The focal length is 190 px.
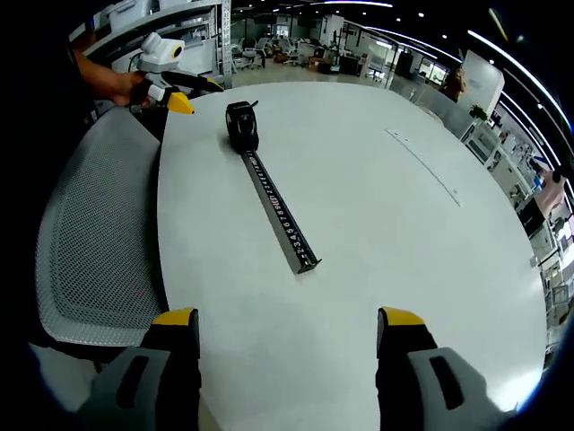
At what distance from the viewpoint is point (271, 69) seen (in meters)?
3.389

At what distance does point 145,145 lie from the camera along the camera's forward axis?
0.310 m

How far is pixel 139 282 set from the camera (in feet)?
0.594

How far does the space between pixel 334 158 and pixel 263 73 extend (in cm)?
426.2

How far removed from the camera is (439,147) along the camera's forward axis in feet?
1.569

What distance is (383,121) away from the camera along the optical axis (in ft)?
1.627

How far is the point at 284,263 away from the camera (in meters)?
0.231

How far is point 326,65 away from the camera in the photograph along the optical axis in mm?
3338

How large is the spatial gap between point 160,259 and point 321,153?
1.111ft

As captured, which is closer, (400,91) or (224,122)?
(224,122)

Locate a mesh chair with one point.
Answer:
(100, 233)

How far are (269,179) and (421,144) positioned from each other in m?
0.510

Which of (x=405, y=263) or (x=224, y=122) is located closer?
(x=405, y=263)

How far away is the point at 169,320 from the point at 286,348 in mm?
141

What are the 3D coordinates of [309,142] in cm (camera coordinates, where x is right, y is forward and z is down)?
(4.4, 37.5, -16.9)

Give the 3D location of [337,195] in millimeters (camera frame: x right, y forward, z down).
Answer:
(79, 298, -44)

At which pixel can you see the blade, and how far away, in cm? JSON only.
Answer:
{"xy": [277, 210], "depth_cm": 25.3}

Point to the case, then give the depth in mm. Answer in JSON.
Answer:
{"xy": [239, 122], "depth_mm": 288}

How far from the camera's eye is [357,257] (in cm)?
24.2

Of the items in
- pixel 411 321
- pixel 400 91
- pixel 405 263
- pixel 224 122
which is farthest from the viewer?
pixel 400 91
